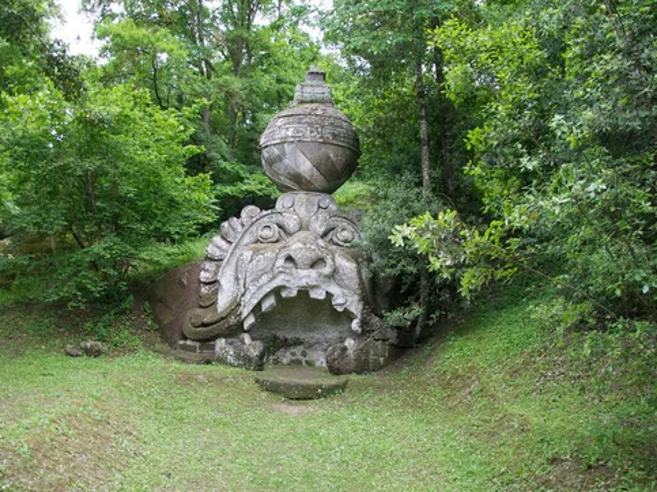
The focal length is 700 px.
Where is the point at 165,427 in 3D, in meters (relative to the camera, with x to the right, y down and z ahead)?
(-1.78, 1.98, 7.61)

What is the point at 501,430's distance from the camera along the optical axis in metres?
6.94

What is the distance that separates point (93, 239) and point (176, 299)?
1.81 m

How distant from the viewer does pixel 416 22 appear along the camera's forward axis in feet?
36.6

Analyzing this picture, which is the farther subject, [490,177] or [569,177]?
[490,177]

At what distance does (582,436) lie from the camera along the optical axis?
587 centimetres

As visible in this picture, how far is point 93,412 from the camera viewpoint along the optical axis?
7.05 metres

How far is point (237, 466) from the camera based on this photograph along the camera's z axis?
6.65 meters

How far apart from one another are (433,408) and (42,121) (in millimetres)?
7493

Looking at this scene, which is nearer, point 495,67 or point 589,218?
point 589,218

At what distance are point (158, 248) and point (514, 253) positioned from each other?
8197mm

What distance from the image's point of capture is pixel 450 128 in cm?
1217

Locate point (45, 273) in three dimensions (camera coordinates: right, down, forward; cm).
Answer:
(-499, 49, 1240)

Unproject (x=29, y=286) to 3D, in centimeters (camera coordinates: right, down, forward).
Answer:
(-528, 71, 1240)

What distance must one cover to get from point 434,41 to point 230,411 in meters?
5.50

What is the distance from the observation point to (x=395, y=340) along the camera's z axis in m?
10.7

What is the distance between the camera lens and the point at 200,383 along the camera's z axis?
365 inches

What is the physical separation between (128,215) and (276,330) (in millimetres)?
3393

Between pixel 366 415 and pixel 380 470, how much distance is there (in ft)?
5.98

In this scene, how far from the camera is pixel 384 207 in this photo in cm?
1050

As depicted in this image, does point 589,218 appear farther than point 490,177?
No

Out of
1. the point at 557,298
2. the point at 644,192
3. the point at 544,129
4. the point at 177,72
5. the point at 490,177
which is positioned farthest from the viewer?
the point at 177,72

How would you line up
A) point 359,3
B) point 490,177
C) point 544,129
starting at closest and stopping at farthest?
1. point 544,129
2. point 490,177
3. point 359,3
